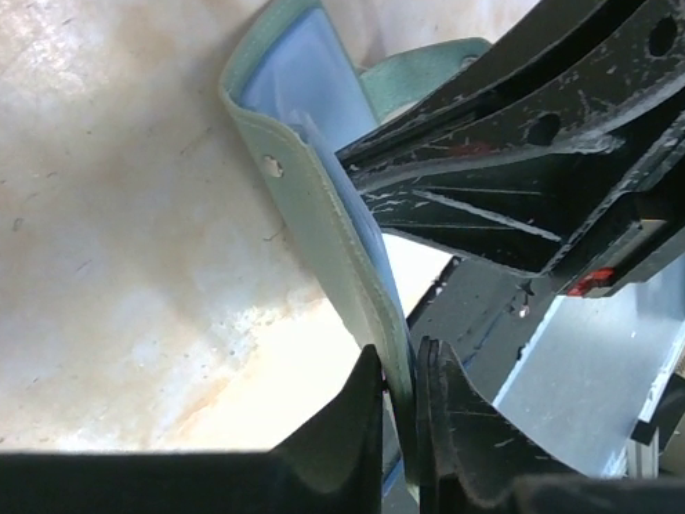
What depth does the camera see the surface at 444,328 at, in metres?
about 0.313 m

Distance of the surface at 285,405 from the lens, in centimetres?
about 24.0 cm

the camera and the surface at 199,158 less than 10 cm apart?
no

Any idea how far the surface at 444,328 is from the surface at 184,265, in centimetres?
about 16.3 cm

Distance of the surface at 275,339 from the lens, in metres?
about 0.227 m

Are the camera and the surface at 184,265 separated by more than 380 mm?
no

